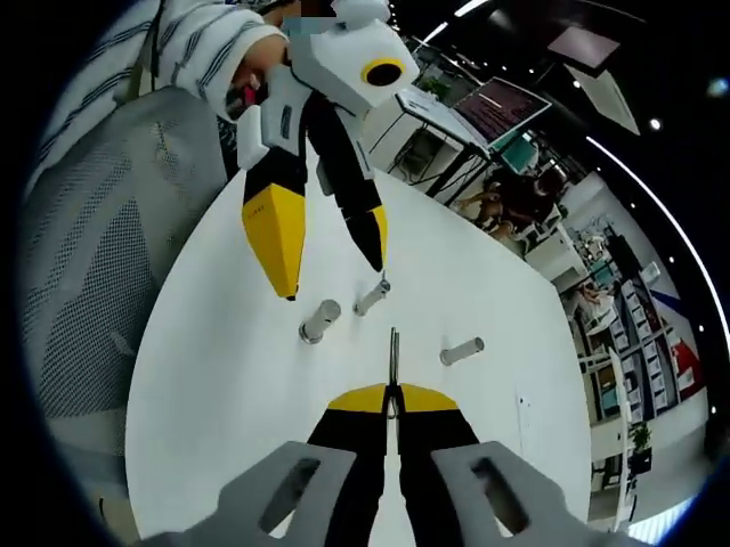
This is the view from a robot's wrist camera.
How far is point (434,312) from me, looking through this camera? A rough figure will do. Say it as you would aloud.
three hundred sixty-five millimetres
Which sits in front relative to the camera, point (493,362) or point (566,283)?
point (493,362)
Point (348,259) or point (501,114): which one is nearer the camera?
point (348,259)
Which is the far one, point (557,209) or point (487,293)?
point (557,209)
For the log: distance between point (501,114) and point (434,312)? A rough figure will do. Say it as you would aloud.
five hundred seventy-six millimetres
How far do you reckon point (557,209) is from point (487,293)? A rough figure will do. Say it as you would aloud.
three thousand one hundred thirty-one millimetres
